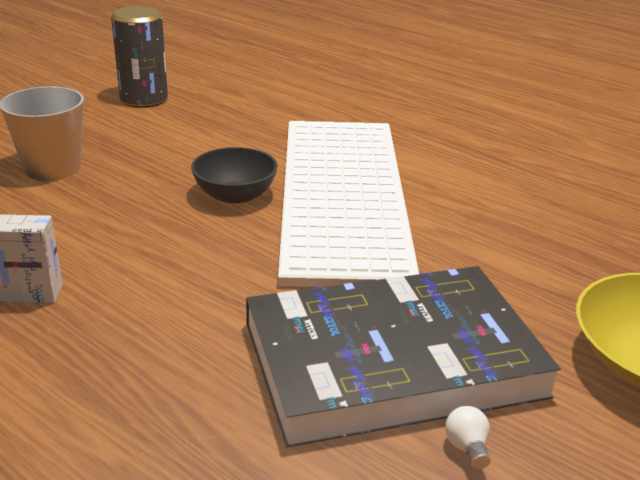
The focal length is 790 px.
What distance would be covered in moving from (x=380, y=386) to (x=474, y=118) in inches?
23.85

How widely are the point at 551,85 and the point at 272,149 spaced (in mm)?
486

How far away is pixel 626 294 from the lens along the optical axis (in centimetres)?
69.7

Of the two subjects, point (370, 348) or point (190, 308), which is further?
point (190, 308)

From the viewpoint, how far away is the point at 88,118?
1.048 m

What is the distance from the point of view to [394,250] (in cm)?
76.0

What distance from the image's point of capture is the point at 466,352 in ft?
2.013

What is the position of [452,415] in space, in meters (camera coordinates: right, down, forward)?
(0.093, 0.124, 0.560)

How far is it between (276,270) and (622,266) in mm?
340

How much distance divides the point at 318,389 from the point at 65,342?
0.226 m

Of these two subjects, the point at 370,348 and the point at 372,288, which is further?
the point at 372,288

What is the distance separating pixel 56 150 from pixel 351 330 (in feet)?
1.418

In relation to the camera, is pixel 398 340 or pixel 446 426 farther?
pixel 398 340

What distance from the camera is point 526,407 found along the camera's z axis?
60.6cm

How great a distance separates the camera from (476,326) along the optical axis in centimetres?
64.2

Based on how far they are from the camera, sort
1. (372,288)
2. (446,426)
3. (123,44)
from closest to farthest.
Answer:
(446,426) < (372,288) < (123,44)

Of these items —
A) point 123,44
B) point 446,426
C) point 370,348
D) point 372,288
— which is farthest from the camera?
point 123,44

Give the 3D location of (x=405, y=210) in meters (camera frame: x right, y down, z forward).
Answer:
(0.089, -0.031, 0.834)

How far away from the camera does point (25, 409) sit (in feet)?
1.929

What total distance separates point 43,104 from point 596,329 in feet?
2.131

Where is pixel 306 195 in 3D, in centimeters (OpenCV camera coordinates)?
(-1.4, -4.7, 84.9)

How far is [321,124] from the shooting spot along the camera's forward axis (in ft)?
3.325

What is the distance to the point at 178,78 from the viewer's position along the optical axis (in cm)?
118.8
